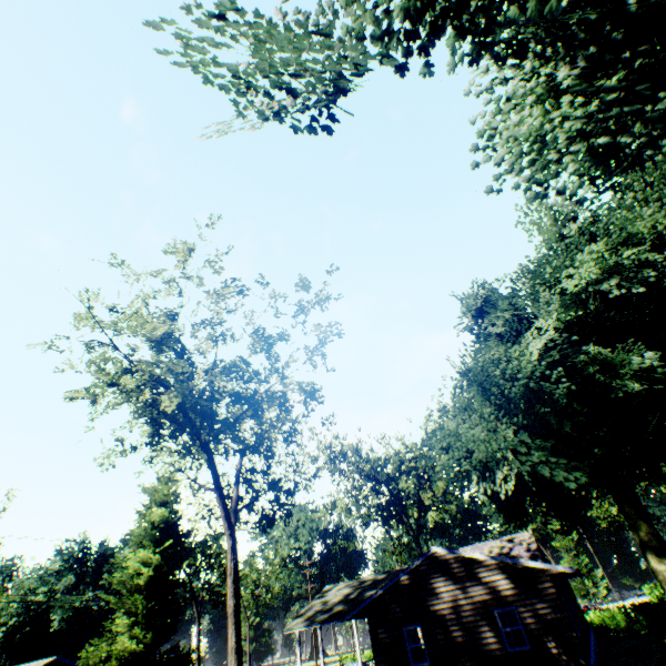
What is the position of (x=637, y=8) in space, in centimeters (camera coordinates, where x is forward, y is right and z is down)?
(761, 658, -701)

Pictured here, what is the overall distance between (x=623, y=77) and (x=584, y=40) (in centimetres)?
247

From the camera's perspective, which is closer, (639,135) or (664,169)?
(639,135)

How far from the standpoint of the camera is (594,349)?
19.0 m

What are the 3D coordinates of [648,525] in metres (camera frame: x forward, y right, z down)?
(22.63, 20.24, 12.37)

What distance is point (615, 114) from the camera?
7185mm

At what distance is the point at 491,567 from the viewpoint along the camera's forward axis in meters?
18.6

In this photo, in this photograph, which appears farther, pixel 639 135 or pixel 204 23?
pixel 639 135

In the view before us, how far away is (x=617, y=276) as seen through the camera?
19277 millimetres

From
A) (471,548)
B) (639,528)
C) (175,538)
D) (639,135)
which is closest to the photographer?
(639,135)

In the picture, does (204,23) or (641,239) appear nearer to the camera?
(204,23)

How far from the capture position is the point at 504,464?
25740 mm

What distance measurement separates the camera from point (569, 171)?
903 centimetres

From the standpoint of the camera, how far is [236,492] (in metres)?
20.5

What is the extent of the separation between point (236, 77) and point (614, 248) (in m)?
20.7

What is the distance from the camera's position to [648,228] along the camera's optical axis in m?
23.1

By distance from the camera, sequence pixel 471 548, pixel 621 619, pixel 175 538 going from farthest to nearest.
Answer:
pixel 471 548 → pixel 621 619 → pixel 175 538

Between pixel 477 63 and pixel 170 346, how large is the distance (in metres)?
18.1

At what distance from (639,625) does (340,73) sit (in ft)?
155

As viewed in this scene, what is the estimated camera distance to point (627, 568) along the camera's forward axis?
77.4 m

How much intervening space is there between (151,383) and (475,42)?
764 inches

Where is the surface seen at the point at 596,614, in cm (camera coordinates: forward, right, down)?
(3269, 2436, 2605)

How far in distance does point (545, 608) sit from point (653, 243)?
73.5ft
